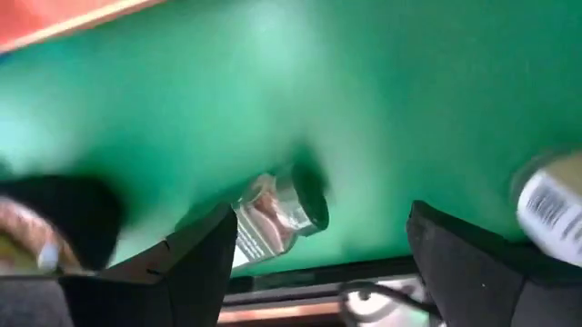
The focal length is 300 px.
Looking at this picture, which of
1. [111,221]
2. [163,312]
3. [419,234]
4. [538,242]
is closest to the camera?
[163,312]

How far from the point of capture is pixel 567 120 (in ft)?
0.546

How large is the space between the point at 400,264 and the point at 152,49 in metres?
0.227

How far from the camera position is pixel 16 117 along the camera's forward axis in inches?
8.21

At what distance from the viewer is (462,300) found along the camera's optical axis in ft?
0.246

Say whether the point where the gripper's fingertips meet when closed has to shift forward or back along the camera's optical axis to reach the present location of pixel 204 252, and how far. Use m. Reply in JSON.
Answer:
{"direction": "back", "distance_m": 0.035}

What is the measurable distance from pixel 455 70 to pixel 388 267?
0.146 metres

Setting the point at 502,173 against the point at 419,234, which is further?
the point at 502,173

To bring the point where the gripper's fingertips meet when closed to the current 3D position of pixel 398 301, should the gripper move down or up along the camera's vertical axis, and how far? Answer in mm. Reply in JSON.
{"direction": "down", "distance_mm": 76}

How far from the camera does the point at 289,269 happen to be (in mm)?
247

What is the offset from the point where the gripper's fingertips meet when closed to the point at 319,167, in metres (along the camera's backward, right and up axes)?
(-0.091, 0.007, 0.018)

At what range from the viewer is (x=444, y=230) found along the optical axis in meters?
0.081

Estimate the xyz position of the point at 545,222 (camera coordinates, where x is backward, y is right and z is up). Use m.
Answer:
(-0.149, 0.129, -0.029)

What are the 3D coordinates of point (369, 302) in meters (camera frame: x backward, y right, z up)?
(-0.218, 0.057, -0.102)

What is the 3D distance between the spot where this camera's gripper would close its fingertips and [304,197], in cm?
7.1

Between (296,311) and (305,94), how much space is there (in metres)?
0.190

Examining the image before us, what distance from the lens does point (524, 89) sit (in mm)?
162

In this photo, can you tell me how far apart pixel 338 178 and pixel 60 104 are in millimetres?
199

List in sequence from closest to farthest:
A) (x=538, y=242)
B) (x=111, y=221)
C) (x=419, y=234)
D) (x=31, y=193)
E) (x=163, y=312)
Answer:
(x=163, y=312)
(x=419, y=234)
(x=538, y=242)
(x=31, y=193)
(x=111, y=221)

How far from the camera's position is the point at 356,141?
0.189m

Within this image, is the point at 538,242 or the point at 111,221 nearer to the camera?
the point at 538,242

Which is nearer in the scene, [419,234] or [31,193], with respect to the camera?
[419,234]

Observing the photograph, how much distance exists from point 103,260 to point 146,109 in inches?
4.29

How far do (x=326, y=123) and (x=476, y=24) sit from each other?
0.094m

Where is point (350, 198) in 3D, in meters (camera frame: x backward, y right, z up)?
(-0.208, 0.040, -0.023)

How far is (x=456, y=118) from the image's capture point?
0.174 m

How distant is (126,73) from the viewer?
0.186 meters
